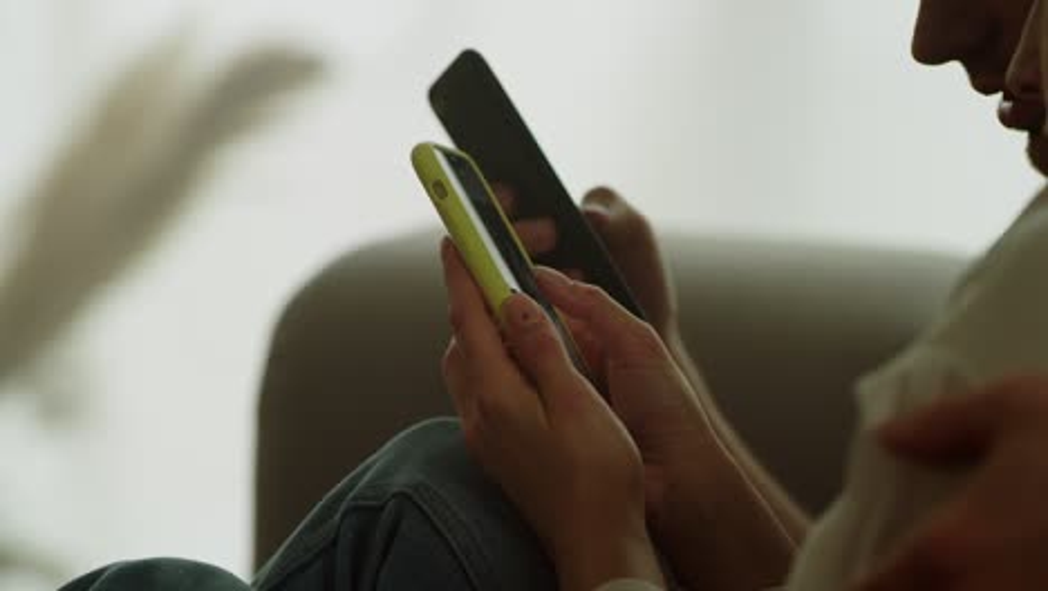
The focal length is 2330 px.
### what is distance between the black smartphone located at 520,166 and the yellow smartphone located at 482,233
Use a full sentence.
The actual distance between the black smartphone located at 520,166 and the yellow smartphone located at 482,233 is close to 3.5 inches.

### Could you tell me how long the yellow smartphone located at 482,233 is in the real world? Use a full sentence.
The overall length of the yellow smartphone located at 482,233 works out to 5.1 inches.

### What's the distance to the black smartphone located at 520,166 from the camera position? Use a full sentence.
The black smartphone located at 520,166 has a depth from the camera of 44.6 inches.

